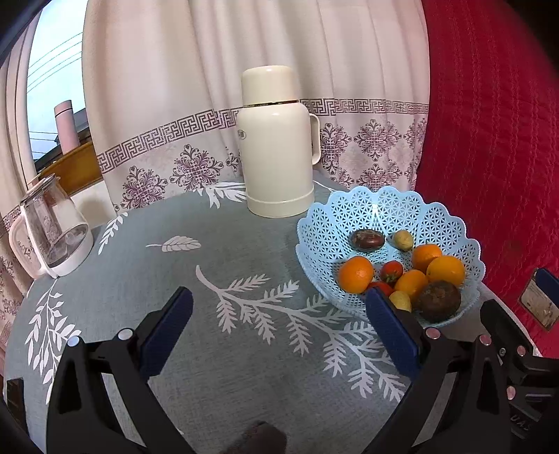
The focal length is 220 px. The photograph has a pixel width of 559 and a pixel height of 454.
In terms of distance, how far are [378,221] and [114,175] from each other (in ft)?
1.84

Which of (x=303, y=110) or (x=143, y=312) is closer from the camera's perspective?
(x=143, y=312)

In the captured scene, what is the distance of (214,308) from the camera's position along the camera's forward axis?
214mm

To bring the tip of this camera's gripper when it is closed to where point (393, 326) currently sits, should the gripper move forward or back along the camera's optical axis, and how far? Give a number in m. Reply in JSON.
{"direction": "back", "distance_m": 0.056}

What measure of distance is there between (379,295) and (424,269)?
0.488ft

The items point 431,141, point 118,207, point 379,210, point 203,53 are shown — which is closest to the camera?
point 379,210

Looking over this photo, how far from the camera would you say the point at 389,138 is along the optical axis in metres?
0.72

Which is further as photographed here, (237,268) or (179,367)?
(237,268)

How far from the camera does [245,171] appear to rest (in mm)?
348

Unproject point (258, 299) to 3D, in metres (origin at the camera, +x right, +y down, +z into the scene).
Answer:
(-0.021, 0.076, 0.220)

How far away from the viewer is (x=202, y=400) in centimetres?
13.0

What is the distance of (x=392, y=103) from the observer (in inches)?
24.50

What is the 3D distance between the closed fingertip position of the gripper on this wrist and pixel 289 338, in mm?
83

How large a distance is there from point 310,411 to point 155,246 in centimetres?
32.2

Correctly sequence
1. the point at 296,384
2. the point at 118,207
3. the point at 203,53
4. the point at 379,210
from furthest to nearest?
the point at 118,207, the point at 203,53, the point at 379,210, the point at 296,384

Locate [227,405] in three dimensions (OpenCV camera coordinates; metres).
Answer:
(-0.041, 0.144, 0.127)

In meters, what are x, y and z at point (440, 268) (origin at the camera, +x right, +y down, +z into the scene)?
(0.159, 0.039, 0.164)

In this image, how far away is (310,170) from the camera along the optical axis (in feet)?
1.16

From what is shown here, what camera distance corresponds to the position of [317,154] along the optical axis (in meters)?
0.40

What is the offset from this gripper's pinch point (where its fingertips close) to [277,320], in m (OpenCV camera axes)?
(0.000, 0.055, 0.066)

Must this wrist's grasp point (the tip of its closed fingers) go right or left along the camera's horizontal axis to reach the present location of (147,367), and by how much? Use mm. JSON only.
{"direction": "left", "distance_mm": 48}

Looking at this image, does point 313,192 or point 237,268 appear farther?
point 313,192

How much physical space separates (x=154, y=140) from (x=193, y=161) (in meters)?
0.12

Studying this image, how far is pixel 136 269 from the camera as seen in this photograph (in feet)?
0.89

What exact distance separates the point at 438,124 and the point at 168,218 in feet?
3.69

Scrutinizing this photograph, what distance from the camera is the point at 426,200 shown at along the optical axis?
87.3cm

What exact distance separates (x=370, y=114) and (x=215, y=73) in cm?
49.7
